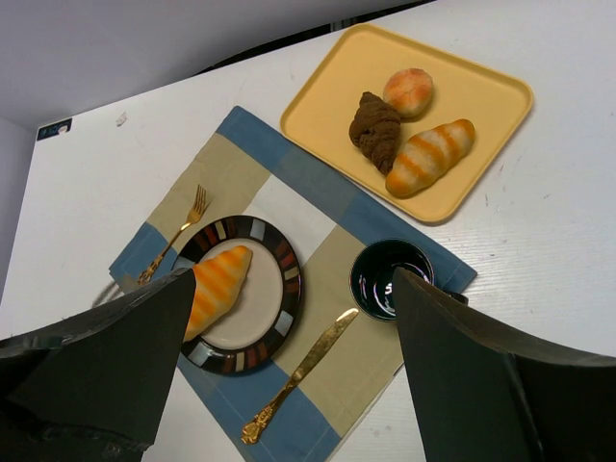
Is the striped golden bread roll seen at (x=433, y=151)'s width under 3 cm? No
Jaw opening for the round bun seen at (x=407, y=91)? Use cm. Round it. Roughly 6 cm
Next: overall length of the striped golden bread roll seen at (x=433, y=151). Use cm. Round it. Roughly 13 cm
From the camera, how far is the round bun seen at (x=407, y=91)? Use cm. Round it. Roughly 50 cm
